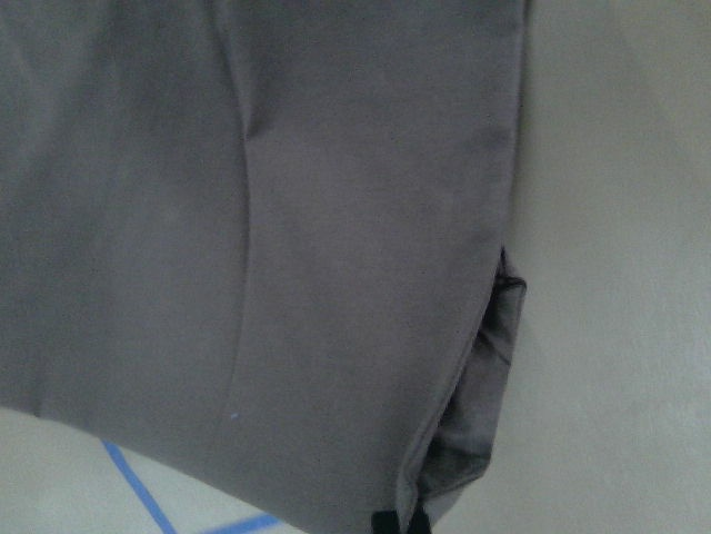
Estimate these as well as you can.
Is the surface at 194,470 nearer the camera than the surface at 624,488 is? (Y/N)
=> N
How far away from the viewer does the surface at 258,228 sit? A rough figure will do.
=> 25 cm
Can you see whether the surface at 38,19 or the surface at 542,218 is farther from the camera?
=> The surface at 38,19
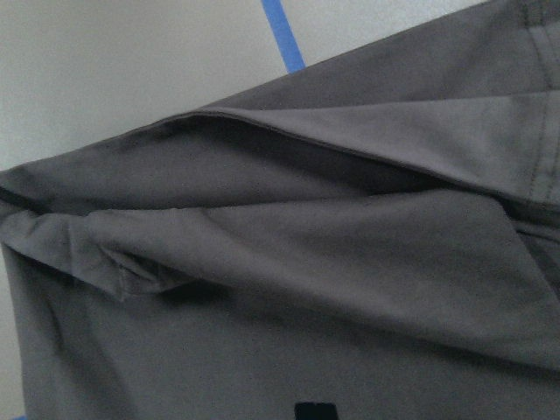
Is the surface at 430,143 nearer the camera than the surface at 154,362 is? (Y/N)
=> Y
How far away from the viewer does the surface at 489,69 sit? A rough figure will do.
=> 19 cm
